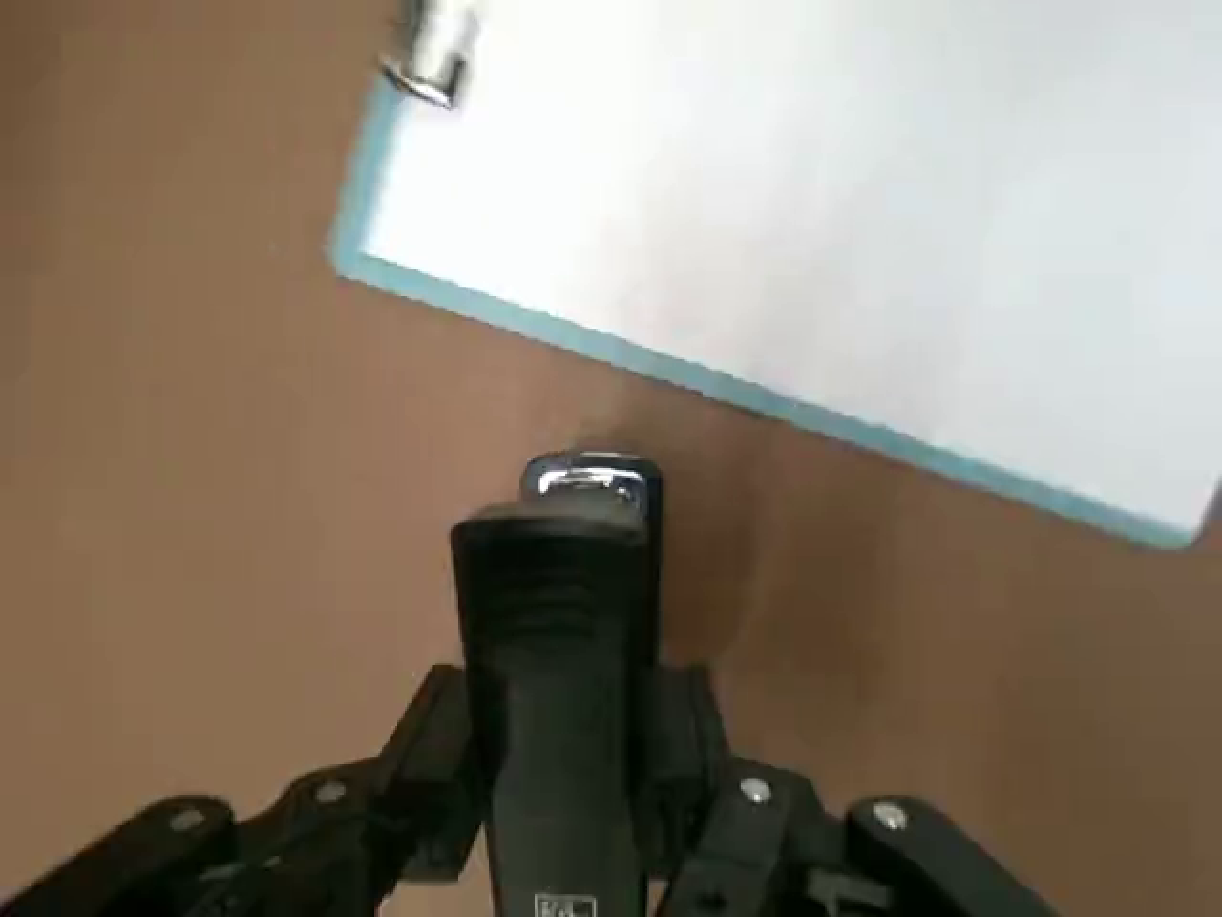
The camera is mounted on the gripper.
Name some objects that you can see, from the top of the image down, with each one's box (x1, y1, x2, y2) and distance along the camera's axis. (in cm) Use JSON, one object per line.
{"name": "white paper sheet", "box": [363, 0, 1222, 533], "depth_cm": 24.0}
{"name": "blue clipboard", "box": [330, 80, 1197, 550], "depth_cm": 24.8}

